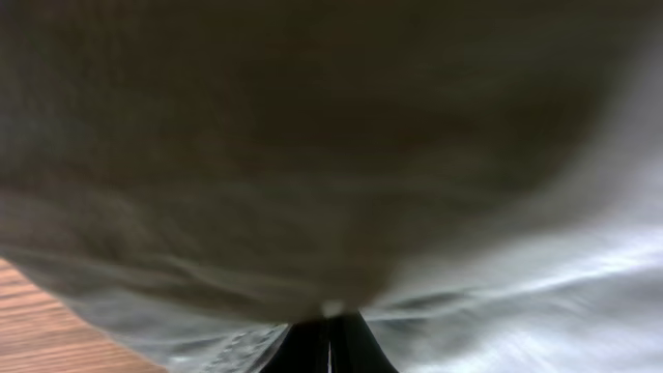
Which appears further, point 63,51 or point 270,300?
point 270,300

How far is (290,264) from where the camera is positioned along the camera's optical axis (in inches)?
3.68

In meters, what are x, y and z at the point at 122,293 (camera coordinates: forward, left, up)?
(0.100, 0.063, -0.032)

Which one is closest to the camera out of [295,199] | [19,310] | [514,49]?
[514,49]

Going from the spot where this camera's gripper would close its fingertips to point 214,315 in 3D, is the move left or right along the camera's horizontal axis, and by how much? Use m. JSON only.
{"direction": "left", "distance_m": 0.036}

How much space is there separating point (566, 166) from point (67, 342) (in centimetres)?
16.7

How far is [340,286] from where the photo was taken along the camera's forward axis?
0.097m

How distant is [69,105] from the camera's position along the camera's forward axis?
7.1 cm

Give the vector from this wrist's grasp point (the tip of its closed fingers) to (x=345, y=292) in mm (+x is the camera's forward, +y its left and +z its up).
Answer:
(3, -5, 3)

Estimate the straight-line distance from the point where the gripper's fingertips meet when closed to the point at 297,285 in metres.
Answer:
0.011

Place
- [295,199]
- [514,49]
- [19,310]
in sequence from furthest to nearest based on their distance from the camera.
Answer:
[19,310], [295,199], [514,49]

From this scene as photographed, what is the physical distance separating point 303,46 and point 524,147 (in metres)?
0.052

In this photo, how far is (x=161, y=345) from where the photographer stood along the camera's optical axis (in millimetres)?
114

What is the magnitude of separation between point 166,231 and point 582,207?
10.6 centimetres

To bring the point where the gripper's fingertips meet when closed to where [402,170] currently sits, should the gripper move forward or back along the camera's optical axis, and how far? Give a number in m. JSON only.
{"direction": "back", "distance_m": 0.018}

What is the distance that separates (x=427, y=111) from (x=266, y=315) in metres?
0.075

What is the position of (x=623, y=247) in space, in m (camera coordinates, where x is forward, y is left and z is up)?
(0.085, -0.074, -0.015)

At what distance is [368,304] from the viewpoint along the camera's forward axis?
0.329 ft

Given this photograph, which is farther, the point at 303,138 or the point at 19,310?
the point at 19,310

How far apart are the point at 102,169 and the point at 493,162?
0.092 metres

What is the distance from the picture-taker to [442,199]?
0.082m

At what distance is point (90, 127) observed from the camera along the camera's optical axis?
0.074 m

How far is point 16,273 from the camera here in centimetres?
9.7

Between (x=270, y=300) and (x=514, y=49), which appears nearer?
(x=514, y=49)

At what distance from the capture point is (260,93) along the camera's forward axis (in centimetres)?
6.8

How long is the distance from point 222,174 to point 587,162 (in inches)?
3.27

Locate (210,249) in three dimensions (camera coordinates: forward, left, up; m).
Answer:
(0.092, 0.033, -0.017)
